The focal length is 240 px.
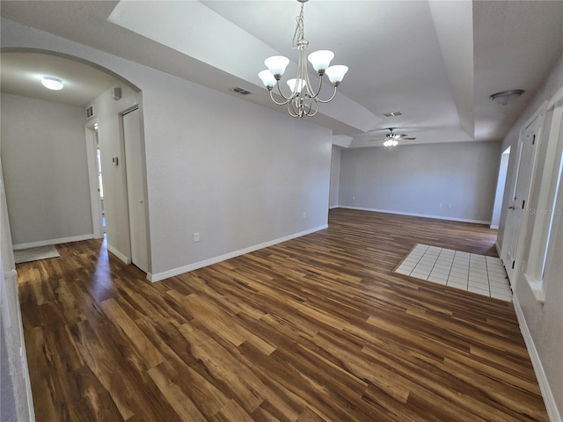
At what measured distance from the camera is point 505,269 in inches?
139

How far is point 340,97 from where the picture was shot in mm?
4121

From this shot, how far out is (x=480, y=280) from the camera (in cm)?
320

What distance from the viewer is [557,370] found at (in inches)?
54.3

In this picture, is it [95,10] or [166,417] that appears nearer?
[166,417]

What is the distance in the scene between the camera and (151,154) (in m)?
2.72

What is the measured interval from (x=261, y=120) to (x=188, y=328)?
10.1ft

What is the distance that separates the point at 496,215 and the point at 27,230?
1028cm

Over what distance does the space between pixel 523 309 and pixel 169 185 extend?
12.5 feet

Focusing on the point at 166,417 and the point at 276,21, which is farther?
the point at 276,21

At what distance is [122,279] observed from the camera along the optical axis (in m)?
2.96

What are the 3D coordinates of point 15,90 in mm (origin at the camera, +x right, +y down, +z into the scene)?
(-3815, -1734, 3504)

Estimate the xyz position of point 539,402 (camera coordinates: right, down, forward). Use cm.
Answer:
(155, 115, 147)

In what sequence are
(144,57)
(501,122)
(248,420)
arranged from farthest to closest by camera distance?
1. (501,122)
2. (144,57)
3. (248,420)

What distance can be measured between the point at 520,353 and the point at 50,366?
341 centimetres

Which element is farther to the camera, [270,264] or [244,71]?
[270,264]

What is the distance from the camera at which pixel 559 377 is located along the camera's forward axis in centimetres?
134

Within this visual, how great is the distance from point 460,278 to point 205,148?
12.4 feet

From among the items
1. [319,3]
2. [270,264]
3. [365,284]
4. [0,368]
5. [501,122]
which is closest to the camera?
[0,368]

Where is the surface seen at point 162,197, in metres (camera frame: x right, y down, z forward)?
(-1.40, -0.16, 2.87)

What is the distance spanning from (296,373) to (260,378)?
0.80 ft

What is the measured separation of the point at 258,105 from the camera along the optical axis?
149 inches

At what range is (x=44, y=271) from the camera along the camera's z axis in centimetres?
314
